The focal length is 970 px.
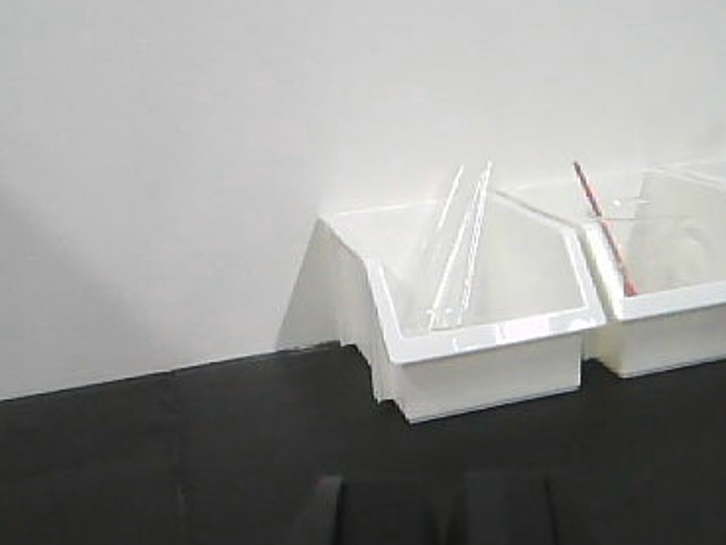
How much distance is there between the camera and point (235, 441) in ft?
2.20

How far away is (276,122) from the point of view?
2.648 feet

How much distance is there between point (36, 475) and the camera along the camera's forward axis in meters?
0.66

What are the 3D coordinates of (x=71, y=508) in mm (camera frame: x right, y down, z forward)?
(-176, 144, 604)

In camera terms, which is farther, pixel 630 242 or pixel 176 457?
pixel 630 242

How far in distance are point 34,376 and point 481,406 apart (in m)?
0.38

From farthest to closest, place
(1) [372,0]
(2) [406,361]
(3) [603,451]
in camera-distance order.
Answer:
(1) [372,0]
(2) [406,361]
(3) [603,451]

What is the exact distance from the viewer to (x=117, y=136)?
0.79 metres

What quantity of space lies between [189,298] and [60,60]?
0.21m

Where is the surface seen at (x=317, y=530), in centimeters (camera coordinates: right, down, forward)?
(-0.5, 2.8, 10.4)

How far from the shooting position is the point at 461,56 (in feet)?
2.71

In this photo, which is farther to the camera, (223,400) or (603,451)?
(223,400)

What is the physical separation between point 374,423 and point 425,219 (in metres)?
0.23

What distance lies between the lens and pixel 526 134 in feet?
2.80

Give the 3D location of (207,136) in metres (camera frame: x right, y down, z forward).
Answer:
(-0.124, -0.110, 0.798)

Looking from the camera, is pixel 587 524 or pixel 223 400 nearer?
pixel 587 524

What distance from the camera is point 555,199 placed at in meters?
0.86

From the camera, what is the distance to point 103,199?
0.79m

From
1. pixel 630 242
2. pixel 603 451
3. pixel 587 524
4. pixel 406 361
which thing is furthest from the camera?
pixel 630 242

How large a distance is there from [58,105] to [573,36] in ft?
1.41

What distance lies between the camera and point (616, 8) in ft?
2.78

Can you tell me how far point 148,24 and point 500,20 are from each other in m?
0.29

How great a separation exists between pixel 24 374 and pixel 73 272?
0.09 m
